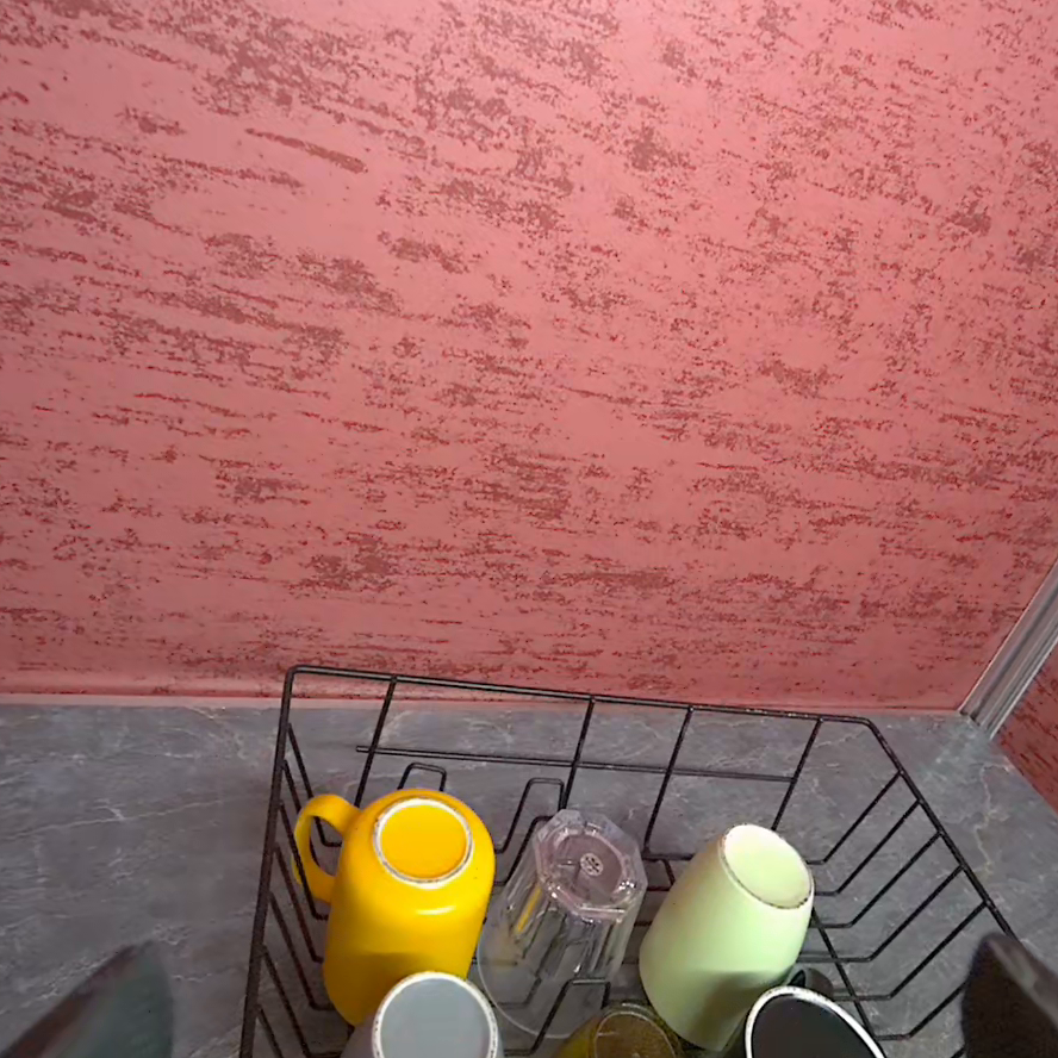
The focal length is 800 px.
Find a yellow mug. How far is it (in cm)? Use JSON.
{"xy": [410, 881], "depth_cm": 39.1}
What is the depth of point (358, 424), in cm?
55.3
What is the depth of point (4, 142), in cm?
41.7
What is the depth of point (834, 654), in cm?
84.6
